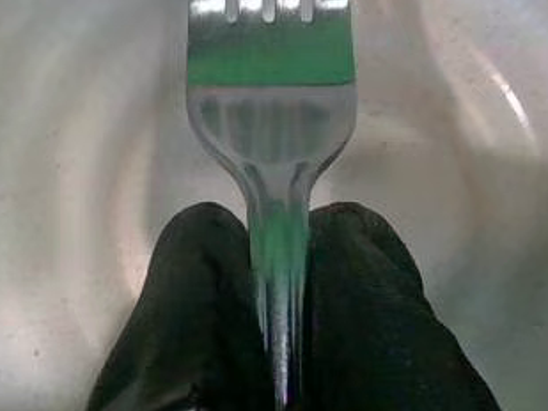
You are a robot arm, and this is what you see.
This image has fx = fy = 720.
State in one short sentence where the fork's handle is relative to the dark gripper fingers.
The fork's handle is between the two dark gripper fingers.
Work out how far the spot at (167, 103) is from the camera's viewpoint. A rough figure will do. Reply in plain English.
About 0.12 meters from the camera.
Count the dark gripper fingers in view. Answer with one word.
Two
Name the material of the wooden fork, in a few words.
It's metal, not wooden.
